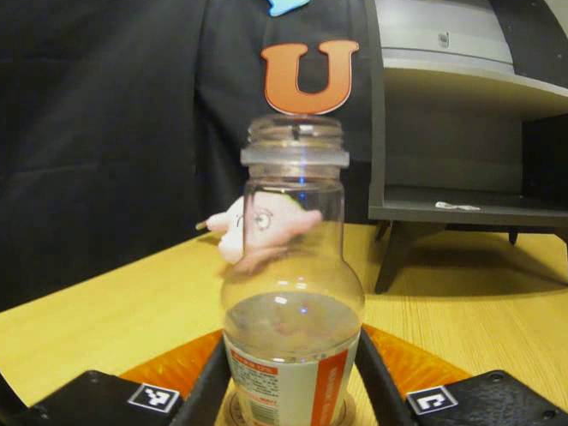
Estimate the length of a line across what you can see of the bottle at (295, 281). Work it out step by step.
True size ≈ 5.1 cm
Endpoints: (224, 281), (359, 281)
Size in the image = 359 - 224 = 135 px
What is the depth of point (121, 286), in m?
0.316
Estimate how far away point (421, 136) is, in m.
0.479
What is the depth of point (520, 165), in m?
0.438
